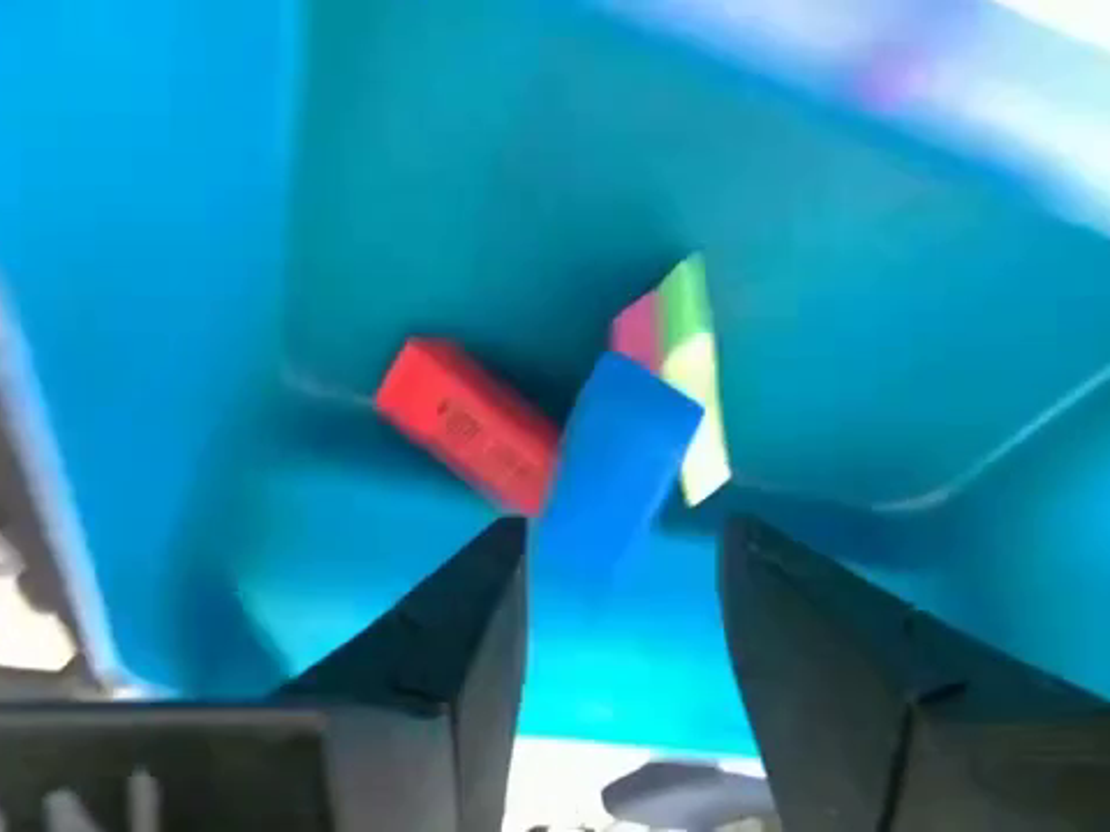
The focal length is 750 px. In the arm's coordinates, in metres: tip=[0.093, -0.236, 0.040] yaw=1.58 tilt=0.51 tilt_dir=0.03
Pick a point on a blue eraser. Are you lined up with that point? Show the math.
Blue eraser: pixel (620, 463)
Going straight down, the gripper lands at: (605, 437)
Error right in the picture ≈ 0.003 m
Error up in the picture ≈ -0.004 m
Picture right, in the arm's axes = (cos(yaw), sin(yaw)) = (cos(1.58), sin(1.58)) = (-0.009, 1.000)
Picture up, in the arm's axes = (-sin(yaw), cos(yaw)) = (-1.000, -0.009)
Move = error right × picture right + error up × picture up = 0.003 × (-0.009, 1.000) + (-0.004) × (-1.000, -0.009) = (0.004, 0.003) m
Goal = tip + move = (0.093, -0.236) + (0.004, 0.003) = (0.097, -0.233) m
Length of the move = √(0.004² + 0.003²) = 0.005 m
Lined up (within 0.02 m)? 0.005 < 0.02, so yes
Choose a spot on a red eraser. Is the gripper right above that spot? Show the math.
Red eraser: pixel (468, 421)
Going straight down, the gripper lands at: (605, 437)
Error right in the picture ≈ -0.025 m
Error up in the picture ≈ -0.017 m (as if seen from straight overhead; perspective puts the point's pixel above the landing spot)
Picture right, in the arm's axes = (cos(yaw), sin(yaw)) = (cos(1.58), sin(1.58)) = (-0.009, 1.000)
Picture up, in the arm's axes = (-sin(yaw), cos(yaw)) = (-1.000, -0.009)
Move = error right × picture right + error up × picture up = -0.025 × (-0.009, 1.000) + (-0.017) × (-1.000, -0.009) = (0.017, -0.025) m
Goal = tip + move = (0.093, -0.236) + (0.017, -0.025) = (0.110, -0.261) m
Length of the move = √(0.017² + (-0.025)²) = 0.030 m
Lined up (within 0.02 m)? 0.030 ≥ 0.02, so no
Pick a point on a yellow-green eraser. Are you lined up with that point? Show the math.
Yellow-green eraser: pixel (685, 368)
Going straight down, the gripper lands at: (605, 437)
Error right in the picture ≈ 0.015 m
Error up in the picture ≈ 0.004 m
Picture right, in the arm's axes = (cos(yaw), sin(yaw)) = (cos(1.58), sin(1.58)) = (-0.009, 1.000)
Picture up, in the arm's axes = (-sin(yaw), cos(yaw)) = (-1.000, -0.009)
Move = error right × picture right + error up × picture up = 0.015 × (-0.009, 1.000) + 0.004 × (-1.000, -0.009) = (-0.004, 0.015) m
Goal = tip + move = (0.093, -0.236) + (-0.004, 0.015) = (0.089, -0.221) m
Length of the move = √((-0.004)² + 0.015²) = 0.016 m
Lined up (within 0.02 m)? 0.016 < 0.02, so yes
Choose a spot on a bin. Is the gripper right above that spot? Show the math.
Bin: pixel (149, 347)
Going straight down, the gripper lands at: (605, 437)
Error right in the picture ≈ -0.055 m
Error up in the picture ≈ 0.038 m
Picture right, in the arm's axes = (cos(yaw), sin(yaw)) = (cos(1.58), sin(1.58)) = (-0.009, 1.000)
Picture up, in the arm's axes = (-sin(yaw), cos(yaw)) = (-1.000, -0.009)
Move = error right × picture right + error up × picture up = -0.055 × (-0.009, 1.000) + 0.038 × (-1.000, -0.009) = (-0.038, -0.055) m
Goal = tip + move = (0.093, -0.236) + (-0.038, -0.055) = (0.055, -0.291) m
Length of the move = √((-0.038)² + (-0.055)²) = 0.067 m
Lined up (within 0.02 m)? 0.067 ≥ 0.02, so no
